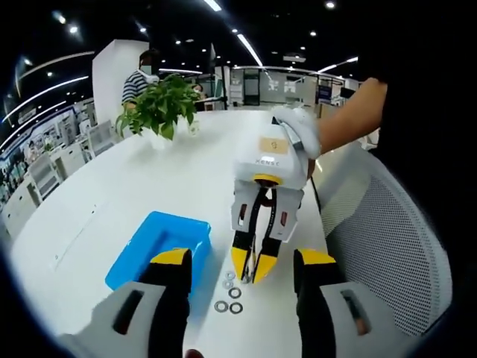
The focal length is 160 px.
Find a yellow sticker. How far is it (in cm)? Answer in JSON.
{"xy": [276, 145], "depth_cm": 12.8}
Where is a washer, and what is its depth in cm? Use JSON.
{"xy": [220, 306], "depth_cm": 16.6}
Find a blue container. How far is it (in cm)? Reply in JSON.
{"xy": [162, 233], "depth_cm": 26.5}
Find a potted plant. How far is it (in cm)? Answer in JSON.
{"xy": [168, 100], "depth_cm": 50.1}
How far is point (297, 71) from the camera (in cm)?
468.5
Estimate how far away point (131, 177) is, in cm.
46.2
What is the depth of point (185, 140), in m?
0.764
